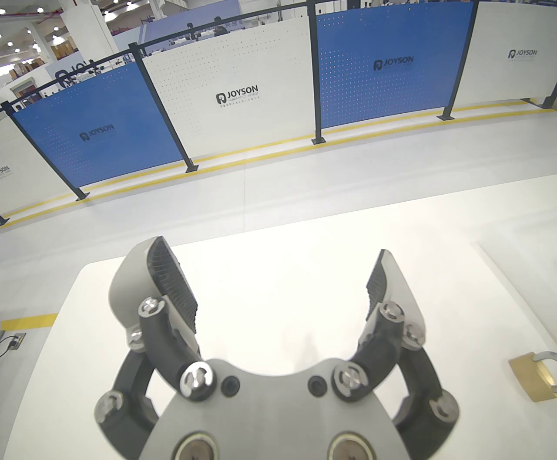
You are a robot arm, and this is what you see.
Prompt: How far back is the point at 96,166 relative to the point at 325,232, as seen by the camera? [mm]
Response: 1724 mm

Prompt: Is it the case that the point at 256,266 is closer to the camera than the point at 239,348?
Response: no

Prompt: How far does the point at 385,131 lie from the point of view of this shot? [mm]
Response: 2050 mm

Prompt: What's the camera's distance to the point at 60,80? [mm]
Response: 1510 mm

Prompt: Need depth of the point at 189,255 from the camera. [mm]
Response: 385 mm

